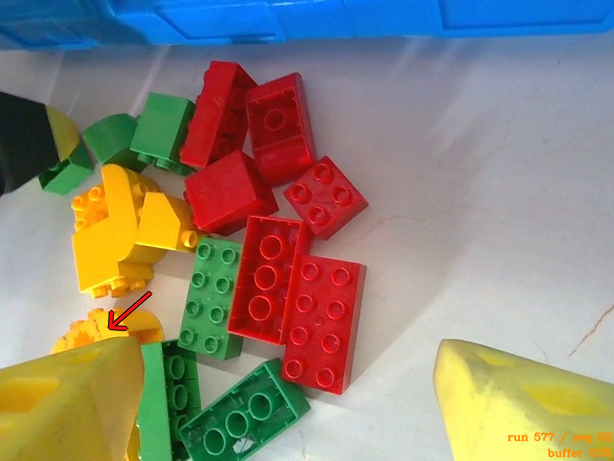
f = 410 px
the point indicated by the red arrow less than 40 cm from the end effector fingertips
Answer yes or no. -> Yes.
